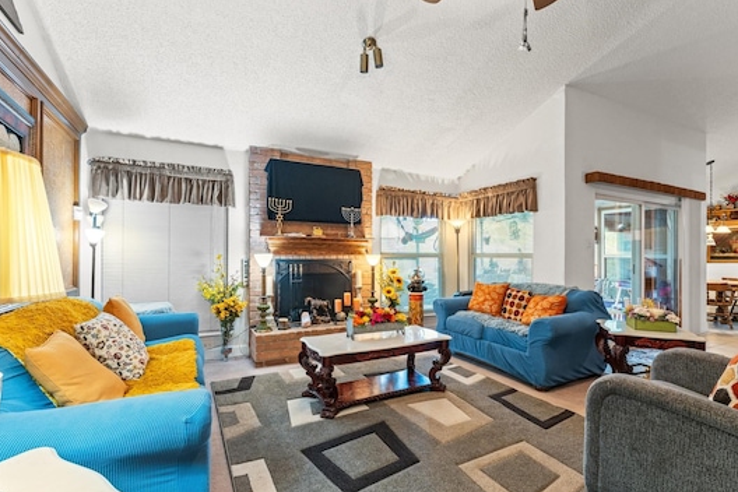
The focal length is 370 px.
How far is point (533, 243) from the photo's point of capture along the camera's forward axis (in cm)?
466

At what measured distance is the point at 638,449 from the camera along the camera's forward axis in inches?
58.5

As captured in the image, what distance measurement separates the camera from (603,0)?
10.5 ft

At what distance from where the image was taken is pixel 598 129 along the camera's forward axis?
14.6 feet

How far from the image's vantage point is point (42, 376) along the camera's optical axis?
162 centimetres

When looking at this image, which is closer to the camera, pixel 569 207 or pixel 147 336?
pixel 147 336

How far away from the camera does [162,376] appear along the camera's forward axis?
225 cm

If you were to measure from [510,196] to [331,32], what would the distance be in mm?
2998

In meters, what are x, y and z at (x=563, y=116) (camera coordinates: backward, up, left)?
(-4.22, 1.50, -2.26)

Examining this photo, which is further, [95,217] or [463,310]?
[463,310]

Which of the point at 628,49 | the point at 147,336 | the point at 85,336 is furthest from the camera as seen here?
the point at 628,49

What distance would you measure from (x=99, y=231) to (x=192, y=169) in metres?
1.18

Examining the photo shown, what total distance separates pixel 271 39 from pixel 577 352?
12.4ft

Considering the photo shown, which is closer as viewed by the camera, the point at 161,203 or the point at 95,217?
the point at 95,217

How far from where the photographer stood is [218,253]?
4.40 m

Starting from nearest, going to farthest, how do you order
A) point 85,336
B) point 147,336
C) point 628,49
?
point 85,336 → point 147,336 → point 628,49

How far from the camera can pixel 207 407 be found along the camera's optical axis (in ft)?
4.80

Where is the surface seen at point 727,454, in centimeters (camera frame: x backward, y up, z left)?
(-126, -74, -127)

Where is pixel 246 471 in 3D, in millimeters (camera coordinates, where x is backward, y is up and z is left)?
(-2031, -1229, 662)

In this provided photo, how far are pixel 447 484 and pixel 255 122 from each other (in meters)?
3.76

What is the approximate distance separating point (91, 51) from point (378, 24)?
2303 millimetres

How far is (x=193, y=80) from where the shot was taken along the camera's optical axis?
3.45m

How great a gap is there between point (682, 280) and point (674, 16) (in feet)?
11.7
